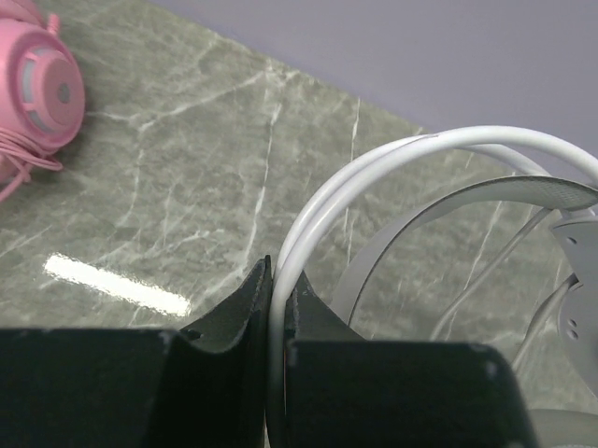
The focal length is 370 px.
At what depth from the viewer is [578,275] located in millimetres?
172

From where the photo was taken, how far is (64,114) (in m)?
0.32

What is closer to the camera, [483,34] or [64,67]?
[64,67]

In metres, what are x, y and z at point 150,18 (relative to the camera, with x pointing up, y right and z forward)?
(0.244, -0.172, 0.424)

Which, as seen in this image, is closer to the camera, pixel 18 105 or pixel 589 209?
pixel 589 209

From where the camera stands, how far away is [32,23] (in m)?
0.29

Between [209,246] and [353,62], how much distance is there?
10.69 inches

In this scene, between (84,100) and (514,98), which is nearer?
(84,100)

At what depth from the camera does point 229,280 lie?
364mm

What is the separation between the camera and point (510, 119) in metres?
0.44

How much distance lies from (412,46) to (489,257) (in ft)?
0.88

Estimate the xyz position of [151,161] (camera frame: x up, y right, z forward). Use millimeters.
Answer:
(68, -151, 377)

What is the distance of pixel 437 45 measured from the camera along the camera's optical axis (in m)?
0.38

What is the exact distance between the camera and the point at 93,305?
0.33 metres

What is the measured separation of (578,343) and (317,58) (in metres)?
0.39

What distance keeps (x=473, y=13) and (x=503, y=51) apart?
0.05m

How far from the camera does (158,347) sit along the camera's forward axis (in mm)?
33
